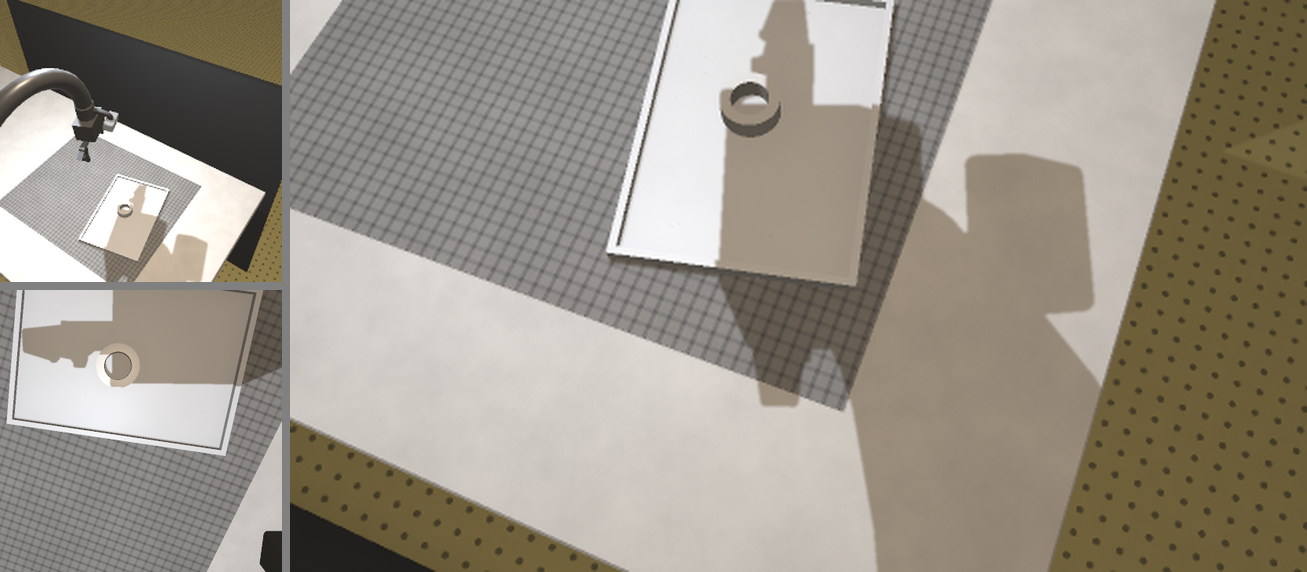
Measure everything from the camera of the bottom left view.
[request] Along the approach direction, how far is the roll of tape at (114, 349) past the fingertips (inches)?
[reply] 10.5 in from the fingertips.
